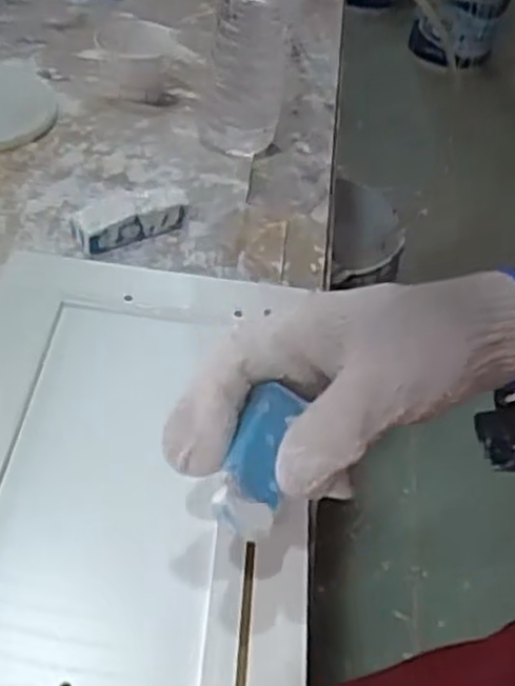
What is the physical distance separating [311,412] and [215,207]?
26.4 cm

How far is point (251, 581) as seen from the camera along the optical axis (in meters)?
0.33

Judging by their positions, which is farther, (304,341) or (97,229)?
(97,229)

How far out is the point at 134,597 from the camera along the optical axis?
0.38 meters

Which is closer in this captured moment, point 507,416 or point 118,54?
point 507,416

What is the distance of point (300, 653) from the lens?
1.020 feet

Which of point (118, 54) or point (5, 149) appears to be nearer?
point (5, 149)

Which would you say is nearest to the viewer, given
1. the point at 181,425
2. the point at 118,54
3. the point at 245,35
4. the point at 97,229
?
the point at 181,425

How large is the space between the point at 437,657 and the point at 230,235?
0.914ft

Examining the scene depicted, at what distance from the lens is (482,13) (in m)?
2.49

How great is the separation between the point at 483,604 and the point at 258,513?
1081 millimetres

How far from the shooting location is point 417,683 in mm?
407

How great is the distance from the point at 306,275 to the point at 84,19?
41.7cm

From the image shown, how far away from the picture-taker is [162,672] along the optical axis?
36.0cm

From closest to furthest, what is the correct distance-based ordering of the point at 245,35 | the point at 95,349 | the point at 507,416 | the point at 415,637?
the point at 507,416, the point at 95,349, the point at 245,35, the point at 415,637

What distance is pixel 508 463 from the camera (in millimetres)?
363

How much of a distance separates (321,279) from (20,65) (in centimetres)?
34.4

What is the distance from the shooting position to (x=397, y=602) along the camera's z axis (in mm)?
1251

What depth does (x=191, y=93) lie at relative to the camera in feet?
2.20

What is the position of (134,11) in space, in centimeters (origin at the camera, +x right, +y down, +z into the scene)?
(-12.5, -33.4, 79.9)

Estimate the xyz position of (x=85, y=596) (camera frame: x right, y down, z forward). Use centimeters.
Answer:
(-8.2, 12.1, 37.6)

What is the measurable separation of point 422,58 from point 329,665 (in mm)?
1948

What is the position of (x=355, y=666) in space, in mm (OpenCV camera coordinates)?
(139, 465, 1158)
